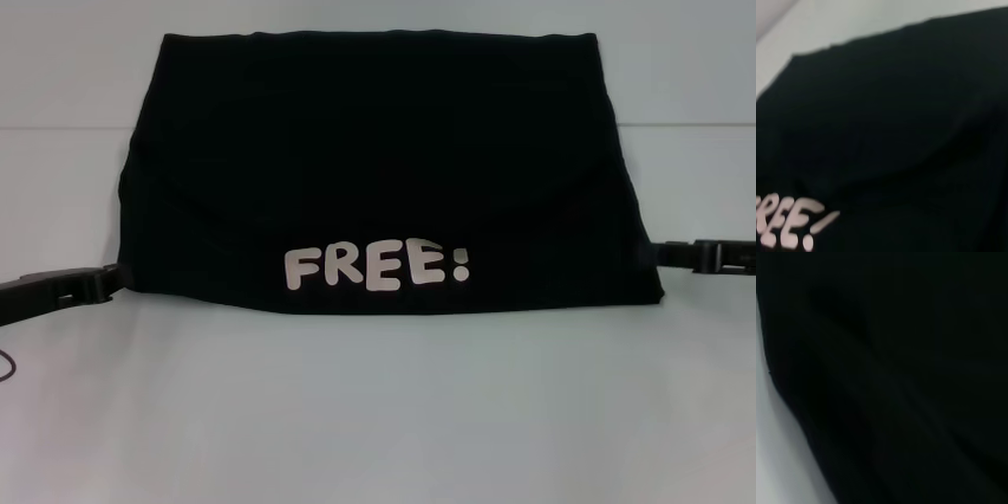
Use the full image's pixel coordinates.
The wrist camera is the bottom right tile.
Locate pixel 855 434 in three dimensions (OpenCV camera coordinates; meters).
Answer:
(-0.010, 0.021, 0.283)

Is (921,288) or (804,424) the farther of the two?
(921,288)

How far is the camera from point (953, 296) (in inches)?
15.44

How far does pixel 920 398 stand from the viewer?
12.44 inches

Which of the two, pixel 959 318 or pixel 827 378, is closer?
pixel 827 378

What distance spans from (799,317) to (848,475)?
0.270 ft

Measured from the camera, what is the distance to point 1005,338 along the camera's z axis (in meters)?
0.382

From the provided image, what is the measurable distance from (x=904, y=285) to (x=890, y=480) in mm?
139

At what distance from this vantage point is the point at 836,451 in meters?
0.276

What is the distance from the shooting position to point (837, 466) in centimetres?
27.1

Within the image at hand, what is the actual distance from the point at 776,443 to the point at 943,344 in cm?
11.9

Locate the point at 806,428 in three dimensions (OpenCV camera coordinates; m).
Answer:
(-0.028, 0.019, 0.281)

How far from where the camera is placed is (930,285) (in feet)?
1.280

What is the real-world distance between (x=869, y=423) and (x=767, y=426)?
0.125ft

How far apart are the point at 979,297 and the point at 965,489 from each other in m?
0.160

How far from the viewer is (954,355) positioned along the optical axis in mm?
354

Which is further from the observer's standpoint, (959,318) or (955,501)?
(959,318)

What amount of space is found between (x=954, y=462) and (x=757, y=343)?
0.308 feet

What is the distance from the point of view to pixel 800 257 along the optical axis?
358 millimetres

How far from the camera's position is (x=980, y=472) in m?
0.292

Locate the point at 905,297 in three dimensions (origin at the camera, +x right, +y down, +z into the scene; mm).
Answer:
(12, -40, 373)
